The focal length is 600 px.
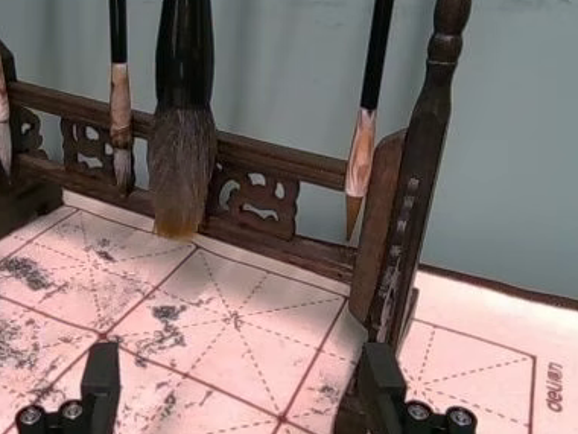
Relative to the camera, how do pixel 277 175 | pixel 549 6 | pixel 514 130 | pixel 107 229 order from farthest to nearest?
pixel 107 229
pixel 514 130
pixel 549 6
pixel 277 175

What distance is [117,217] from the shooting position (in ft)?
1.35

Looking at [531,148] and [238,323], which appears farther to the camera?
[531,148]

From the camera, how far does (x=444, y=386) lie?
307 mm

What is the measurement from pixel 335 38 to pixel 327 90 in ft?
0.11

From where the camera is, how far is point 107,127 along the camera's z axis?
0.30 metres

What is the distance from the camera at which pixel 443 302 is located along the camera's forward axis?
1.199 feet

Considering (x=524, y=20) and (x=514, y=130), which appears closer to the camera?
(x=524, y=20)

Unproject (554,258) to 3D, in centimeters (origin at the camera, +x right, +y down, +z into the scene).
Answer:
(15.5, 2.3, 37.8)

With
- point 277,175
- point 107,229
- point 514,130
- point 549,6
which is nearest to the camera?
point 277,175

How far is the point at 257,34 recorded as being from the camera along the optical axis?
1.226 feet

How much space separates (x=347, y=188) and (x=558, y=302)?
18.6 cm

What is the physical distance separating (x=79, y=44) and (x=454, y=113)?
0.26 m

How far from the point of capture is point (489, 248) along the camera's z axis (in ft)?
1.27

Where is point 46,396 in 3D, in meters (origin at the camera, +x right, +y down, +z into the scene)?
(-0.112, 0.083, 0.271)

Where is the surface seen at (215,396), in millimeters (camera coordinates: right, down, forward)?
(-35, 84, 284)

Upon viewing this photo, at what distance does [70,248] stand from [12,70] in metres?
0.12

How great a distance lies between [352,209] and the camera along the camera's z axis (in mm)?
259

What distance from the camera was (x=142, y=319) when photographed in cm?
32.5

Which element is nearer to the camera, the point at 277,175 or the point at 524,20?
the point at 277,175

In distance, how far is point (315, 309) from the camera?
34.8 cm

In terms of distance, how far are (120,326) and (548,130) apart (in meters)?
0.26

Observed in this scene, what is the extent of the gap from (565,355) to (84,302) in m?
0.26
